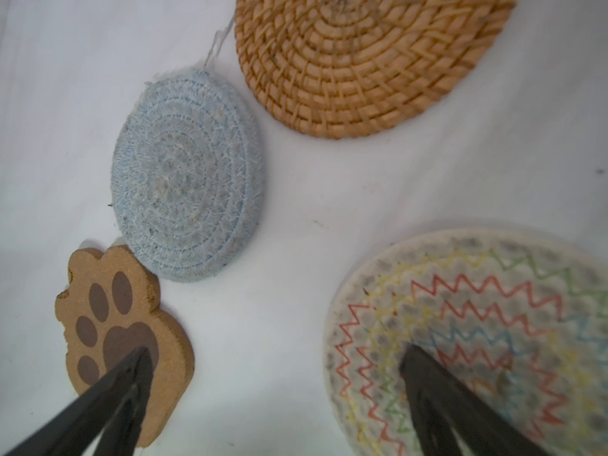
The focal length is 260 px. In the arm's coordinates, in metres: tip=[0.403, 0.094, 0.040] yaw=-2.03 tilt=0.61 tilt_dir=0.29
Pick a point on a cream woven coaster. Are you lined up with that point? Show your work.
Cream woven coaster: pixel (511, 315)
Going straight down, the gripper lands at: (297, 328)
Error right in the picture ≈ 0.075 m
Error up in the picture ≈ 0.020 m
Picture right, in the arm's axes = (cos(yaw), sin(yaw)) = (cos(-2.03), sin(-2.03)) = (-0.443, -0.896)
Picture up, in the arm's axes = (-sin(yaw), cos(yaw)) = (0.896, -0.443)
Move = error right * picture right + error up * picture up = 0.075 * (-0.443, -0.896) + 0.020 * (0.896, -0.443) = (-0.015, -0.076) m
Target = tip + move = (0.403, 0.094) + (-0.015, -0.076) = (0.388, 0.018) m
Distance to move = sqrt((-0.015)^2 + (-0.076)^2) = 0.077 m
Lined up (within 0.02 m)? 0.077 >= 0.02, so no
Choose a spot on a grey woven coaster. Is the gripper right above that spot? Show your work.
Grey woven coaster: pixel (187, 178)
Going straight down, the gripper lands at: (297, 328)
Error right in the picture ≈ -0.060 m
Error up in the picture ≈ 0.069 m
Picture right, in the arm's axes = (cos(yaw), sin(yaw)) = (cos(-2.03), sin(-2.03)) = (-0.443, -0.896)
Picture up, in the arm's axes = (-sin(yaw), cos(yaw)) = (0.896, -0.443)
Move = error right * picture right + error up * picture up = -0.060 * (-0.443, -0.896) + 0.069 * (0.896, -0.443) = (0.088, 0.023) m
Target = tip + move = (0.403, 0.094) + (0.088, 0.023) = (0.491, 0.117) m
Distance to move = sqrt(0.088^2 + 0.023^2) = 0.091 m
Lined up (within 0.02 m)? 0.091 >= 0.02, so no
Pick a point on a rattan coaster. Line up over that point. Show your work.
Rattan coaster: pixel (361, 59)
Going straight down, the gripper lands at: (297, 328)
Error right in the picture ≈ 0.028 m
Error up in the picture ≈ 0.108 m
Picture right, in the arm's axes = (cos(yaw), sin(yaw)) = (cos(-2.03), sin(-2.03)) = (-0.443, -0.896)
Picture up, in the arm's axes = (-sin(yaw), cos(yaw)) = (0.896, -0.443)
Move = error right * picture right + error up * picture up = 0.028 * (-0.443, -0.896) + 0.108 * (0.896, -0.443) = (0.084, -0.073) m
Target = tip + move = (0.403, 0.094) + (0.084, -0.073) = (0.487, 0.021) m
Distance to move = sqrt(0.084^2 + (-0.073)^2) = 0.111 m
Lined up before the move (within 0.02 m)? 0.111 >= 0.02, so no
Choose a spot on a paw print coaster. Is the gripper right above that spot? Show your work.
Paw print coaster: pixel (124, 328)
Going straight down, the gripper lands at: (297, 328)
Error right in the picture ≈ -0.115 m
Error up in the picture ≈ -0.019 m
Picture right, in the arm's axes = (cos(yaw), sin(yaw)) = (cos(-2.03), sin(-2.03)) = (-0.443, -0.896)
Picture up, in the arm's axes = (-sin(yaw), cos(yaw)) = (0.896, -0.443)
Move = error right * picture right + error up * picture up = -0.115 * (-0.443, -0.896) + (-0.019) * (0.896, -0.443) = (0.034, 0.111) m
Target = tip + move = (0.403, 0.094) + (0.034, 0.111) = (0.437, 0.205) m
Distance to move = sqrt(0.034^2 + 0.111^2) = 0.116 m
Lined up (within 0.02 m)? 0.116 >= 0.02, so no
